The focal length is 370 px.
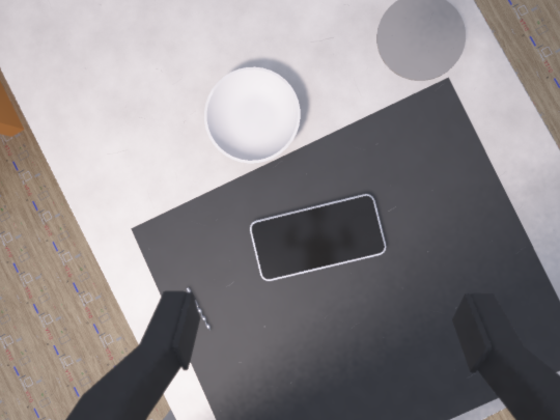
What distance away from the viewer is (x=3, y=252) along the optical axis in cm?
143.8

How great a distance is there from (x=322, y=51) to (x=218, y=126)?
153 millimetres

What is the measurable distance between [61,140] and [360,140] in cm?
36.5

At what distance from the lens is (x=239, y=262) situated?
1.450ft

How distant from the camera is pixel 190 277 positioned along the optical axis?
44.8 cm

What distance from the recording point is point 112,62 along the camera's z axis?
1.508 ft

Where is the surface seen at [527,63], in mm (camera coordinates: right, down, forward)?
(877, -518, 1248)

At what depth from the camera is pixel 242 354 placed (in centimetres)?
44.1

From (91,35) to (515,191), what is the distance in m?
0.543

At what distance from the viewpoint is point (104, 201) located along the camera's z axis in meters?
0.460

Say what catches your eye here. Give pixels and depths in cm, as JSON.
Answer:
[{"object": "phone", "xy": [317, 238], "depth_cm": 42.4}, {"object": "coaster", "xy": [421, 36], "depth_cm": 41.8}, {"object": "bowl", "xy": [252, 115], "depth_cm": 43.7}]

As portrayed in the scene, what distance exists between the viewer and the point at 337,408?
1.409 feet

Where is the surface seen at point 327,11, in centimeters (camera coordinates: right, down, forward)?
(5.7, -23.8, 43.3)

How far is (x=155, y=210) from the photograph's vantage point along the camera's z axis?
453 millimetres

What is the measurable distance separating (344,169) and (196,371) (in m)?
0.298
